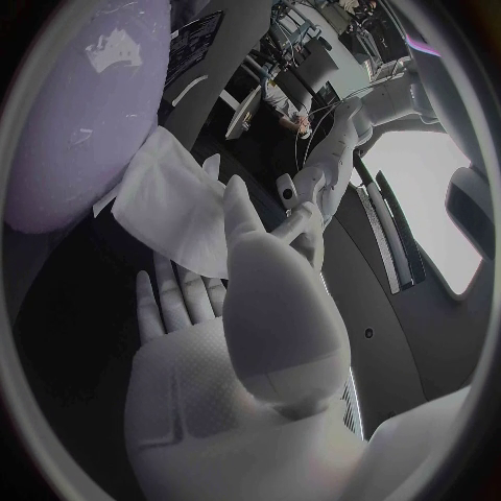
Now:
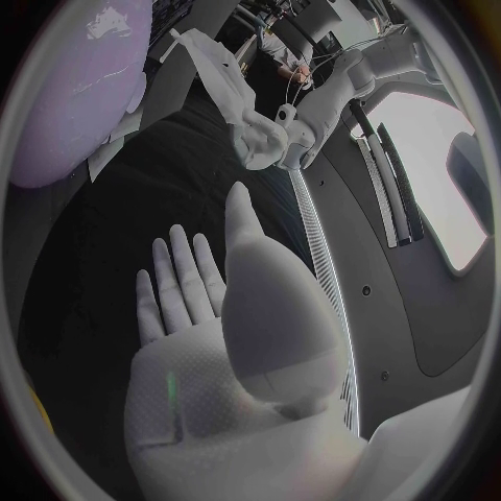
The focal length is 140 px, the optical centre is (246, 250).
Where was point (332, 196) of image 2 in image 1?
[332, 244]
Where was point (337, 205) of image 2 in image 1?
[338, 252]
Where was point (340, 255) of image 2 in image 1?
[342, 302]
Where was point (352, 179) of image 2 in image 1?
[351, 225]
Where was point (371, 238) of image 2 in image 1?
[372, 283]
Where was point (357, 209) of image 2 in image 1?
[357, 255]
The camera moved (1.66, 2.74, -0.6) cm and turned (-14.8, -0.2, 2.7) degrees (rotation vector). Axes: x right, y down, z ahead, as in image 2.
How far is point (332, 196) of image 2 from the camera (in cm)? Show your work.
Match in image 1: (332, 244)
Lens distortion: too large to triangulate
Estimated depth ≈ 170.2 cm
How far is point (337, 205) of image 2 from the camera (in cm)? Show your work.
Match in image 1: (338, 252)
Lens distortion: too large to triangulate
Estimated depth ≈ 161.1 cm
